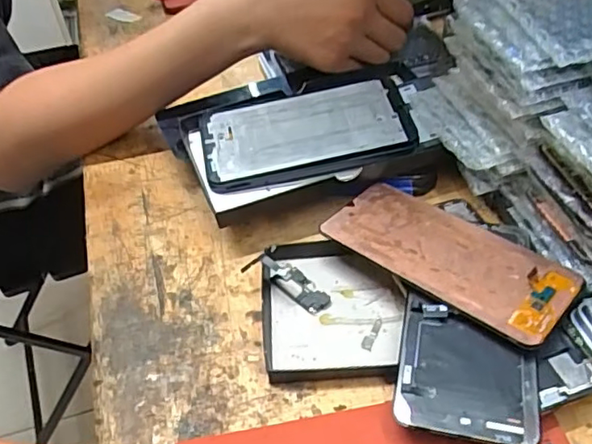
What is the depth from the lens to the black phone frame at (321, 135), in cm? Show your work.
Opposite edges: (204, 157), (408, 114)
True size across the view ≈ 15.9 cm
Size in pixels = √((408 − 204)² + (157 − 114)²) = 208 px
Focal length ≈ 580 px
Distance from the camera = focal length × true size / size in pixels = 580 × 15.9 / 208 = 44.3 cm
